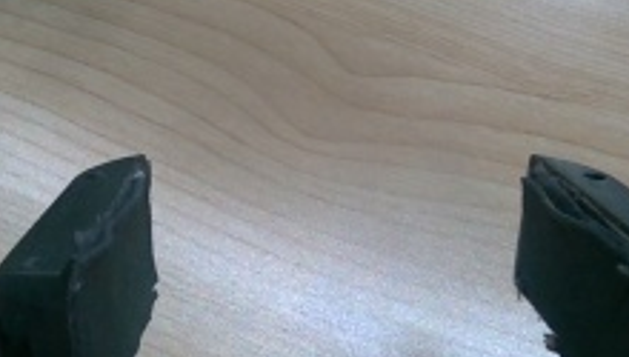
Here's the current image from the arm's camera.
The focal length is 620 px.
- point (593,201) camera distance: 8.6 cm
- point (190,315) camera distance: 14.9 cm
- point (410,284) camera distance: 15.4 cm
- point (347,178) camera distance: 16.7 cm
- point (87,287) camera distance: 7.0 cm
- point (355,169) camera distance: 16.8 cm
